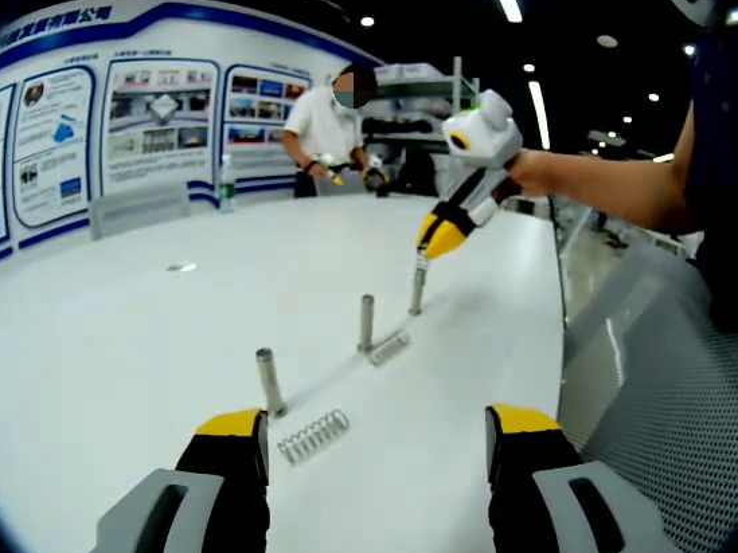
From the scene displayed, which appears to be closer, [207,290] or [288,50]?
[207,290]

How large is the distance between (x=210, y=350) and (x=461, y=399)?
243 millimetres

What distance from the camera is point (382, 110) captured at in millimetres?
3059

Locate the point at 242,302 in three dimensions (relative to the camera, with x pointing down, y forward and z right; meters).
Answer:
(0.034, 0.349, -0.167)

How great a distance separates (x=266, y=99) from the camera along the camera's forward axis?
2.08 m

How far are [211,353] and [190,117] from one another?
2238mm

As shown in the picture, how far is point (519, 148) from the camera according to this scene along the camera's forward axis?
0.859 feet

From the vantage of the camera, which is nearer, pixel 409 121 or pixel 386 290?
pixel 386 290

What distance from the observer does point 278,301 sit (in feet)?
1.18

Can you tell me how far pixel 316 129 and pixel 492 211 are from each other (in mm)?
1420

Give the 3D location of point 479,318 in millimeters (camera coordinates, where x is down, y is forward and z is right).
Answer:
(54, 344, 141)

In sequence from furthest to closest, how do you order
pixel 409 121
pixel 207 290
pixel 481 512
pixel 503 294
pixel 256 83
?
pixel 409 121 → pixel 256 83 → pixel 503 294 → pixel 207 290 → pixel 481 512

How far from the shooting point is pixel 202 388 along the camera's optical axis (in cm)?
20.2

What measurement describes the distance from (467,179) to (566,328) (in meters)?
0.25

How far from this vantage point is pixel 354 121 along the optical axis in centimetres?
154.3

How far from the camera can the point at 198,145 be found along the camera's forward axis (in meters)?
1.77

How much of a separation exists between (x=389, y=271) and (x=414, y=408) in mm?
297

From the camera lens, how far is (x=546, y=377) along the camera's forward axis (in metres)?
0.23

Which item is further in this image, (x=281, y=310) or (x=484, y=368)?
(x=281, y=310)

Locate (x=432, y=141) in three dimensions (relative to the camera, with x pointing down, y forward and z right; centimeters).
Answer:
(-124.2, 236.8, 57.8)

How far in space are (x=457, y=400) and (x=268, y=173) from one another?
2626mm

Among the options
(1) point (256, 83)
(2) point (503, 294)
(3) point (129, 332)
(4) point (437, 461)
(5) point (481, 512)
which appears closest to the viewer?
(5) point (481, 512)

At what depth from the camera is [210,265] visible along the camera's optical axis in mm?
468
